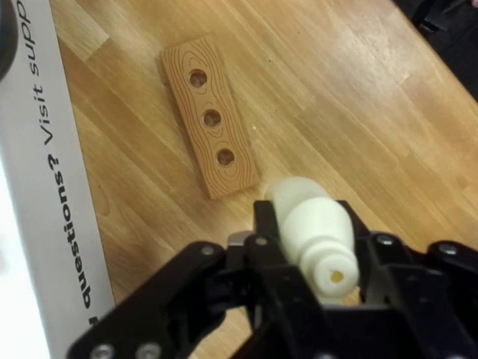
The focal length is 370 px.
Given the white bottle at (313, 218) and the brown wooden block, return the one closer to the camera. Answer: The white bottle
Find the true width of the brown wooden block. Answer: 1.5 inches
Need to know how long the brown wooden block is before moving on. Answer: 4.5 inches
